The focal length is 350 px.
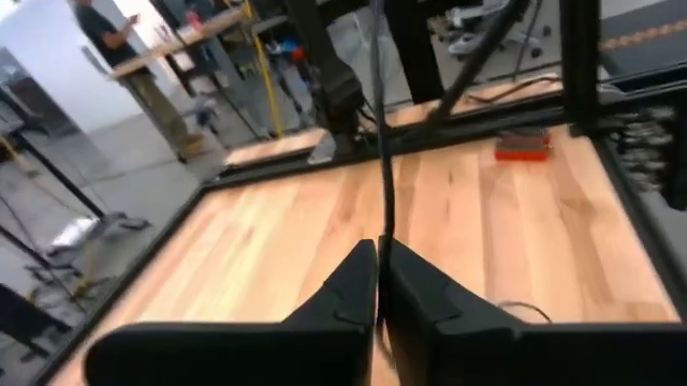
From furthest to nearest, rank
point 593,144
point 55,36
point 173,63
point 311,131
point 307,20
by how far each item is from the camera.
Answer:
point 55,36 > point 173,63 > point 311,131 > point 307,20 > point 593,144

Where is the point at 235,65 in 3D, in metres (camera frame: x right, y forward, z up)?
(-0.873, 2.732, 1.028)

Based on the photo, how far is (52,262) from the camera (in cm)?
253.7

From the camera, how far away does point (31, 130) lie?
88.07 inches

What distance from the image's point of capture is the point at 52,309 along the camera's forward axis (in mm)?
2210

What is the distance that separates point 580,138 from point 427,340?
0.52 metres

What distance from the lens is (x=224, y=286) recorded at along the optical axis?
0.51 m

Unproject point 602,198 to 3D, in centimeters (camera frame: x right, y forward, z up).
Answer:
(28.4, 38.2, -0.3)

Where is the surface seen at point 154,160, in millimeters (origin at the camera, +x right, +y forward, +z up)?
(-2091, 3759, 390)

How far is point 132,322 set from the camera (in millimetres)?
529

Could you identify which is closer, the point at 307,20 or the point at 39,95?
the point at 307,20

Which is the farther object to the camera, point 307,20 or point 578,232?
point 307,20

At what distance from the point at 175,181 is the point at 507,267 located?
3333 millimetres

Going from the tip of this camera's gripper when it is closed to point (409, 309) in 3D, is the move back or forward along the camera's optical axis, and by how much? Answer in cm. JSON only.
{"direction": "back", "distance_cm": 3.3}

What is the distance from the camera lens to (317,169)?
0.68 metres

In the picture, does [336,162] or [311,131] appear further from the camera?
[311,131]

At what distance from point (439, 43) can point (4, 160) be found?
3236 millimetres

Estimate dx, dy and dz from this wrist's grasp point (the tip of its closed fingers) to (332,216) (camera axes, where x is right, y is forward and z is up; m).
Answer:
(-0.032, 0.439, -0.012)

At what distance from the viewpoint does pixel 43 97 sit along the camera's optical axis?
461.9cm

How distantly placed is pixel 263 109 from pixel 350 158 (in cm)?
266.5

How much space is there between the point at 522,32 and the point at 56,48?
5.43m

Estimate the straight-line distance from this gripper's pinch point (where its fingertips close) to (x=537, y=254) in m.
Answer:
0.32

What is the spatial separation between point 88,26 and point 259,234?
3.23 m

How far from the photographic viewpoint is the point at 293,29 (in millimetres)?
548

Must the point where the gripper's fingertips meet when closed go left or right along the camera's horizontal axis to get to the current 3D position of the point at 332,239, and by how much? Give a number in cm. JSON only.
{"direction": "left", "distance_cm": 3.0}

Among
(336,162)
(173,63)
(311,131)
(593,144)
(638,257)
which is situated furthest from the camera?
(173,63)

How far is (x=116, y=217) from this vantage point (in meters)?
2.77
